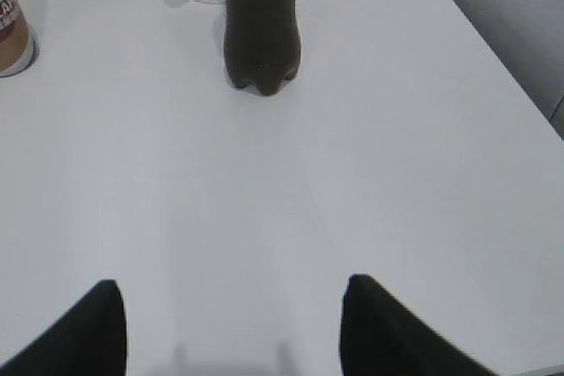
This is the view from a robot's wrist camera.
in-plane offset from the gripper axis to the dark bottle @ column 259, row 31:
2.2 cm to the right, 3.8 cm up
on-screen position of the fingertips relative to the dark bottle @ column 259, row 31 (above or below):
below
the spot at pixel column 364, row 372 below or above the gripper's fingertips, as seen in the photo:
below
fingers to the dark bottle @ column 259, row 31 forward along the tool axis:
27.2 cm
